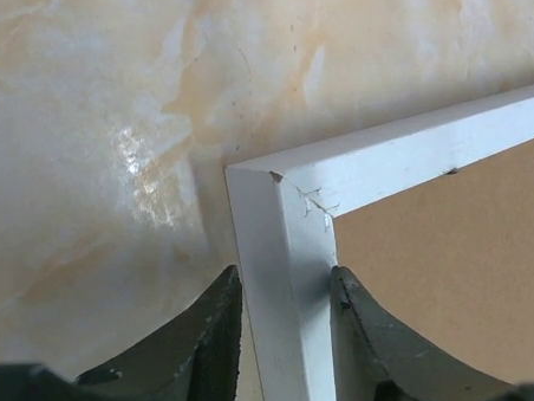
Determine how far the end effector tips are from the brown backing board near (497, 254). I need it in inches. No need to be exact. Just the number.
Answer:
5
